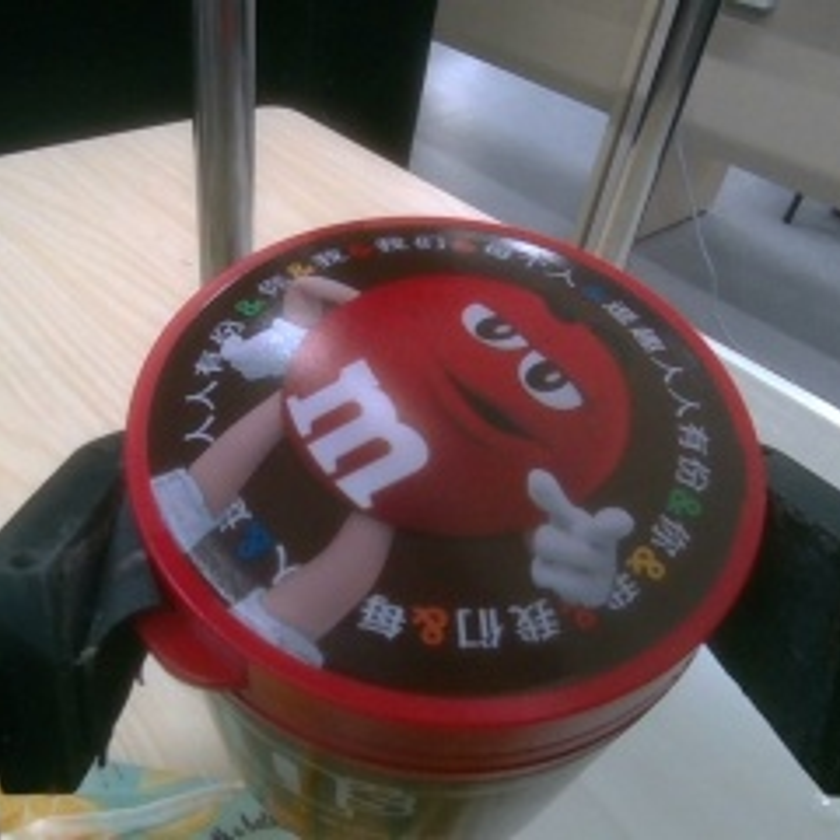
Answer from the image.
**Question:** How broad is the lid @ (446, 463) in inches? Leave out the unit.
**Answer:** 2.5

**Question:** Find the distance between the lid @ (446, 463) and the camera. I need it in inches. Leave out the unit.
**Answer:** 2.9

